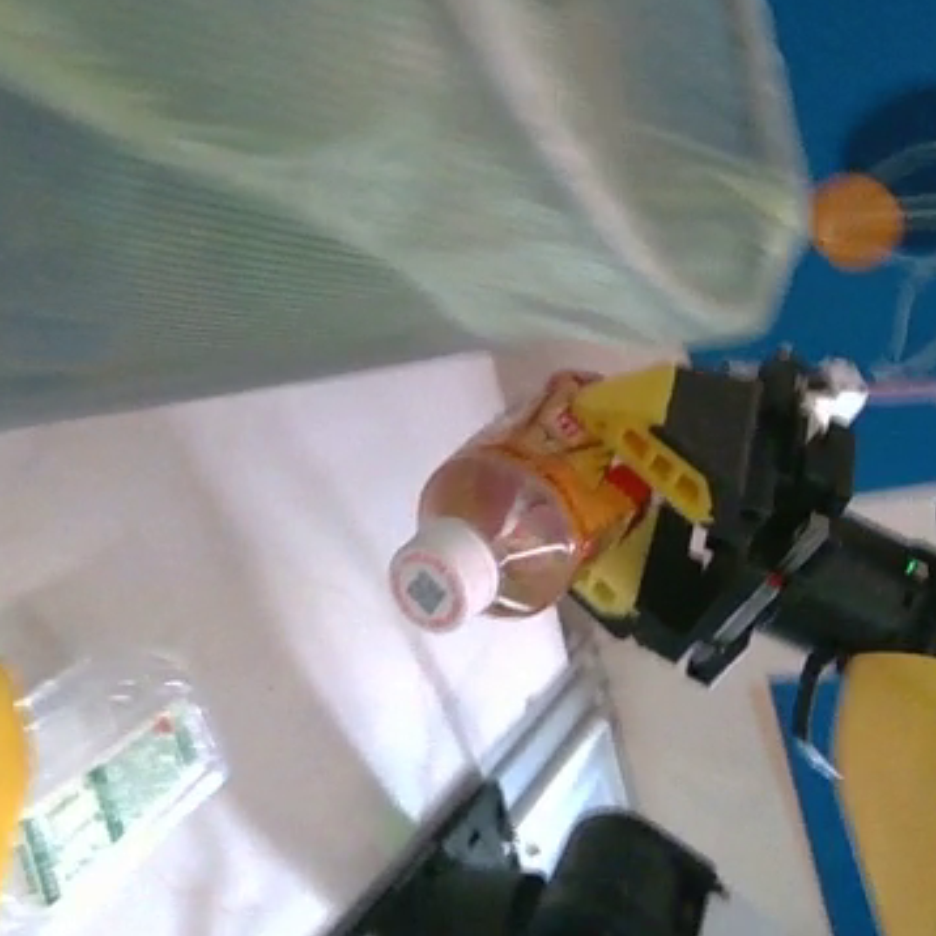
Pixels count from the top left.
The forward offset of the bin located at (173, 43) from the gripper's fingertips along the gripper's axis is 9.2 cm.
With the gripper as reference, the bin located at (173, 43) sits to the left.
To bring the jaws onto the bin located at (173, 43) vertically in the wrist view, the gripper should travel 4.3 cm up.
